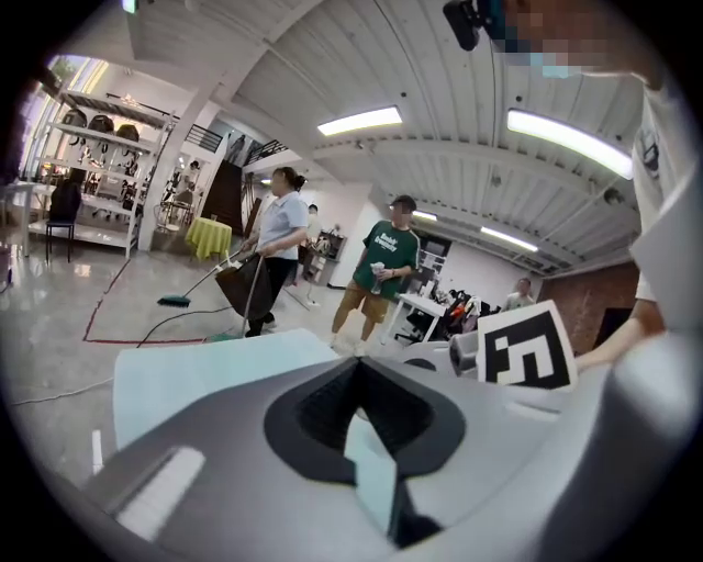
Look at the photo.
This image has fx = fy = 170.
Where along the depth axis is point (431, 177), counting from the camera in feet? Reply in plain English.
From the look of it, point (431, 177) is 8.6 feet from the camera.
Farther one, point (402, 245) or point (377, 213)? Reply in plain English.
In terms of distance to the camera, between point (402, 245) and point (377, 213) the larger belongs to point (377, 213).
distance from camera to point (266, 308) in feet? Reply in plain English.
The camera sees point (266, 308) at a depth of 3.3 feet.
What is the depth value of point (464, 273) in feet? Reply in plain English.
The distance between the lens and point (464, 273) is 13.9 feet.
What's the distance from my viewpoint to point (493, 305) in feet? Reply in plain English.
The estimated depth of point (493, 305) from the camera is 12.5 feet.
